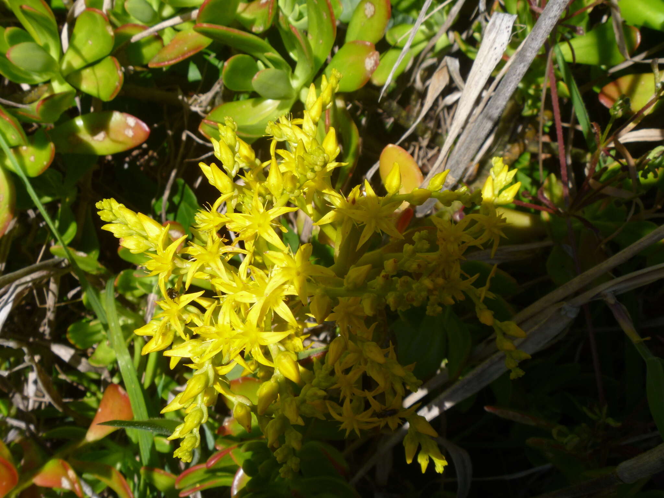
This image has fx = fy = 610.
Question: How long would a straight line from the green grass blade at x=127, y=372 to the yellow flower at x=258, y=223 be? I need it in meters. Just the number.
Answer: 0.059

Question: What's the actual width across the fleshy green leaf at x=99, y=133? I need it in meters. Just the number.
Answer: 0.010

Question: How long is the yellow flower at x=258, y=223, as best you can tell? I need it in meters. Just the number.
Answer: 0.014

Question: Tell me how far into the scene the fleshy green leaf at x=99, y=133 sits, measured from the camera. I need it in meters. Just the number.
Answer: 0.150

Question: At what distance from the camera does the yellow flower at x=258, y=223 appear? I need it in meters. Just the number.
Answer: 0.122

